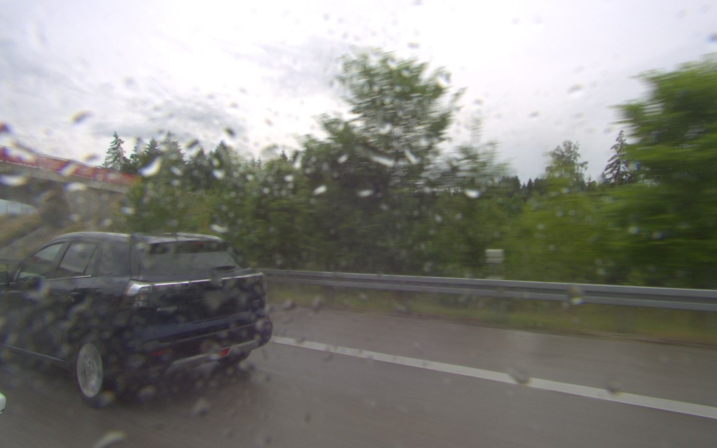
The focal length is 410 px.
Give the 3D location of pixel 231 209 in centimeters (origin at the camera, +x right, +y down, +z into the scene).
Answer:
(-499, -56, 1637)

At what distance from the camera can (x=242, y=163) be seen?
17.1m

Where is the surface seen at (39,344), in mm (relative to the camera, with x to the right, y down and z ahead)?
(-3305, 1204, 4310)

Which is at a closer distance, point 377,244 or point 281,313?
point 281,313

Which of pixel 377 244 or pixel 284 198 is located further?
pixel 284 198

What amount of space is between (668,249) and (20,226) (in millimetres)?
47799

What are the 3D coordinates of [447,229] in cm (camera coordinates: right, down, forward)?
(281, 16, 1281)

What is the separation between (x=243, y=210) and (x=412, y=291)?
10.2m

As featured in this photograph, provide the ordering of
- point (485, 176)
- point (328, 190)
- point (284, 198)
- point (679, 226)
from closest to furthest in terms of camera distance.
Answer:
point (679, 226), point (485, 176), point (328, 190), point (284, 198)

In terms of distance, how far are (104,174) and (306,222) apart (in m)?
29.2

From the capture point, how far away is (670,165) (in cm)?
789

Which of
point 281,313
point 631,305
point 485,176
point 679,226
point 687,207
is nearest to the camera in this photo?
point 281,313

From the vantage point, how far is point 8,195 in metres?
32.0

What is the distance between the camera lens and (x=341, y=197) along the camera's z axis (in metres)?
11.9

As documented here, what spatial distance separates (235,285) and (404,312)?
6.08 metres

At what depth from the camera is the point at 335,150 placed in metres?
11.4

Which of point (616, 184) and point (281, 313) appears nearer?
point (281, 313)

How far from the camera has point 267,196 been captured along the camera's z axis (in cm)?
1549

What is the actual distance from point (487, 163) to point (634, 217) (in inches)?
145

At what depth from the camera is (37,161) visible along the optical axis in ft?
104

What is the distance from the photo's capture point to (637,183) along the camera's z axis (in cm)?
903

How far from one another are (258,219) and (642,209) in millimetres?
12048

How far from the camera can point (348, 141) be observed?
11370 millimetres
